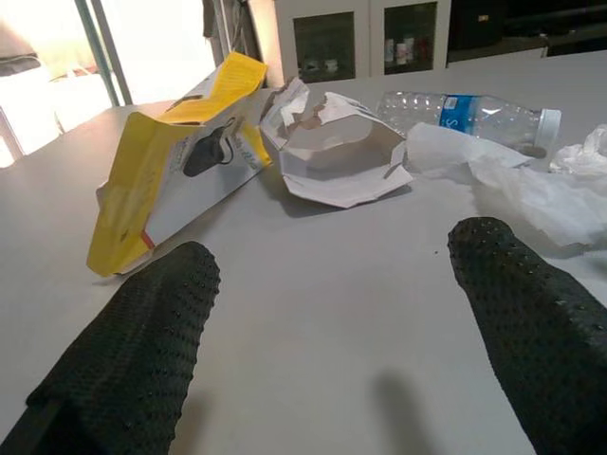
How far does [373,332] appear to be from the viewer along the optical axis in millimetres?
164

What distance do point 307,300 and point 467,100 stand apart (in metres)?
0.236

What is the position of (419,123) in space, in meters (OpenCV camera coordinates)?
(0.097, -0.088, 0.324)

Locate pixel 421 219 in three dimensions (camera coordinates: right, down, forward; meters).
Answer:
(0.073, -0.005, 0.240)

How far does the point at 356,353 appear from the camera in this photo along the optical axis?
15.6 cm

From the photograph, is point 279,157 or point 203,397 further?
point 279,157

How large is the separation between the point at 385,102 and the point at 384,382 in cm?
27.2

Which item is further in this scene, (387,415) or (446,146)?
(446,146)

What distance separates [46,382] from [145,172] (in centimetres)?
13.9

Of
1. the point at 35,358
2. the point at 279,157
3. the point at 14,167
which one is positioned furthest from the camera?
the point at 14,167

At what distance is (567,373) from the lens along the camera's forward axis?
6.2cm

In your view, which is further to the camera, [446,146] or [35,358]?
[446,146]

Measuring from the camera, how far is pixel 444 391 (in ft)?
0.450

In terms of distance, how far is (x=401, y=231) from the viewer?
0.755 ft

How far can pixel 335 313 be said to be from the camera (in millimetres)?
176

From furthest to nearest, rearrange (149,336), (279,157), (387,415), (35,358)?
1. (279,157)
2. (35,358)
3. (387,415)
4. (149,336)

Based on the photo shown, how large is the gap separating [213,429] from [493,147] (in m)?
0.269

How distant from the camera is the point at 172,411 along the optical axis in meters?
0.069

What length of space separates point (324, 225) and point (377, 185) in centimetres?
5.8

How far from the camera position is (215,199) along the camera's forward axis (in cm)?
27.8

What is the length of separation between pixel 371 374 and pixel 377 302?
0.131 ft

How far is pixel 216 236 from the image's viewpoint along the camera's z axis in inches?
9.60

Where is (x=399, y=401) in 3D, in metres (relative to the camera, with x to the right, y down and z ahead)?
(0.034, 0.062, 0.136)
